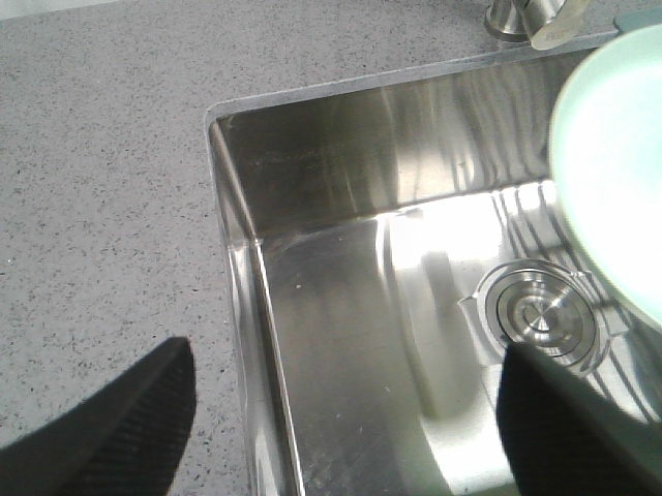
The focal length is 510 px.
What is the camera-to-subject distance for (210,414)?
0.978 ft

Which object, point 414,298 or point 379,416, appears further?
point 414,298

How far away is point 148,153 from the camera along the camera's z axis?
15.88 inches

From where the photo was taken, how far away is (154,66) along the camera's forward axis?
458 mm

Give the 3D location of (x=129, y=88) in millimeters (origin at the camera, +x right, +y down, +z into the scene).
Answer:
(-162, -121, 443)

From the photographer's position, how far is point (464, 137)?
0.534 meters

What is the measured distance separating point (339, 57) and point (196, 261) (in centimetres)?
23.2

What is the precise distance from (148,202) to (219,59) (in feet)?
0.528

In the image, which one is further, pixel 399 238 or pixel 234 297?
pixel 399 238

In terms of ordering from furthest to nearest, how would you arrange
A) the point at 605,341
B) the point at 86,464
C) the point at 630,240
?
the point at 605,341 > the point at 630,240 > the point at 86,464

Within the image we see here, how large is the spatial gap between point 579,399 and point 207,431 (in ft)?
0.807

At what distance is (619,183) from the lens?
0.840ft

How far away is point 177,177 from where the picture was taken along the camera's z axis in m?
0.391

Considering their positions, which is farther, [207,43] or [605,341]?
[605,341]

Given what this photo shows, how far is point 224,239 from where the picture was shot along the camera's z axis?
370mm

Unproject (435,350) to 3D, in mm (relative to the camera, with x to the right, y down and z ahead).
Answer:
(119, 123, 517)

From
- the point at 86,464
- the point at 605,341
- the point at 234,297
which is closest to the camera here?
the point at 86,464

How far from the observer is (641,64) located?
0.276m

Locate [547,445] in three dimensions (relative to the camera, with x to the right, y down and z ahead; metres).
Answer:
(0.043, 0.040, 0.096)

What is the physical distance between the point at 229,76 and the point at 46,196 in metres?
0.178

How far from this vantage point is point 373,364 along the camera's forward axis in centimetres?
51.0

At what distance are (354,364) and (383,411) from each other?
52 mm

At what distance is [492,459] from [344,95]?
0.351 m
